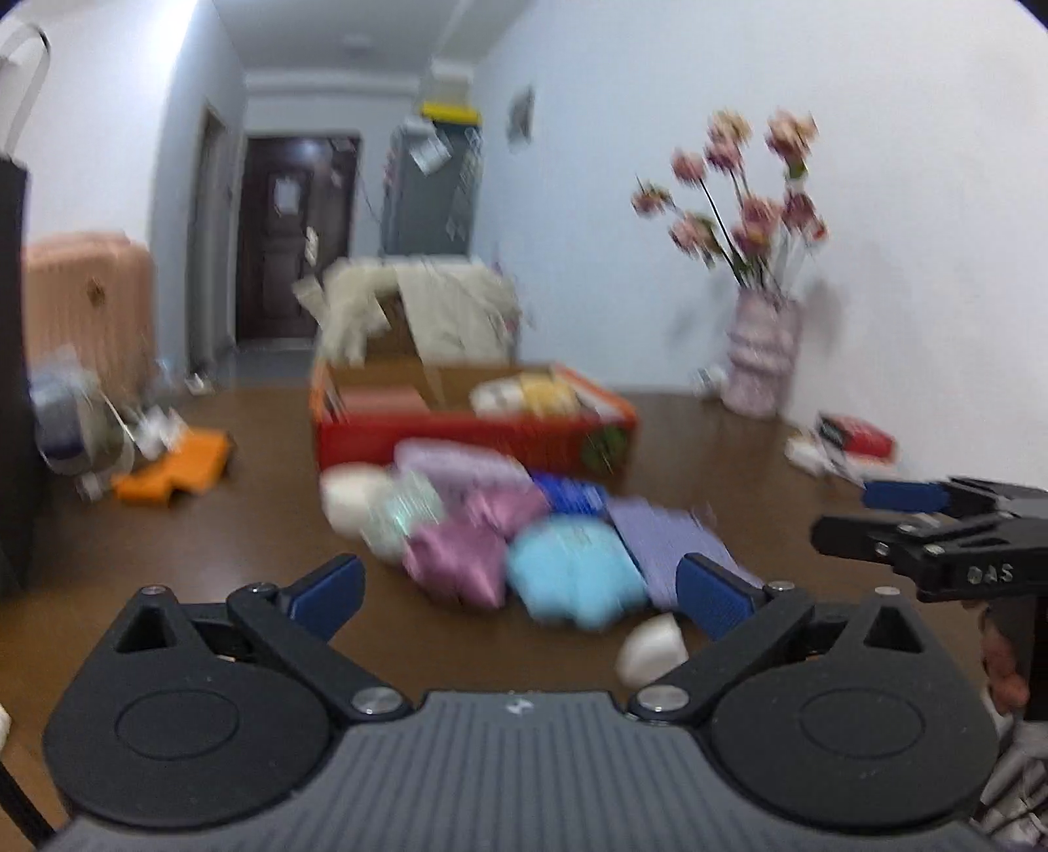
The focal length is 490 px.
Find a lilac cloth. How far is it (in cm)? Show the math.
Position in the image: (456, 468)
Opposite edges: (396, 464), (506, 485)
Size in pixels = √((506 − 396)² + (485 − 464)²) = 112 px
Actual size ≈ 8.9 cm
Depth = focal length × actual size ÷ size in pixels = 490 × 8.9 ÷ 112 = 38.9 cm
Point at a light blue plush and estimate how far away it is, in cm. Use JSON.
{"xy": [569, 569], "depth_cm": 30.1}
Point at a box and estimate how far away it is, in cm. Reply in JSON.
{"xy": [591, 445], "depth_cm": 49.9}
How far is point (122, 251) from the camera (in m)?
0.423
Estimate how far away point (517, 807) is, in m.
0.040
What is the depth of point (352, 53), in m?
2.930
